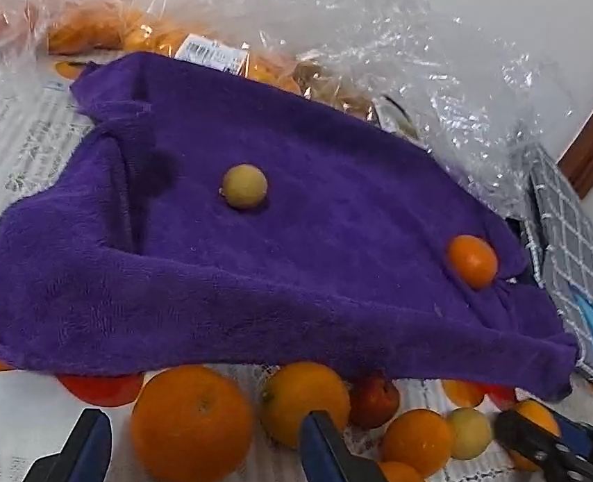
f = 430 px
the spot at (466, 167) distance from lens: 39.4cm
the spot at (390, 219) z distance from camera: 31.5cm
depth at the spot at (449, 162): 38.0cm
the spot at (259, 157) z distance from camera: 28.9cm
depth at the spot at (514, 386): 25.8cm
greater camera distance (the spot at (185, 467), the spot at (203, 87)): The spot at (203, 87)
the spot at (514, 386) distance from the spot at (449, 162): 20.8cm
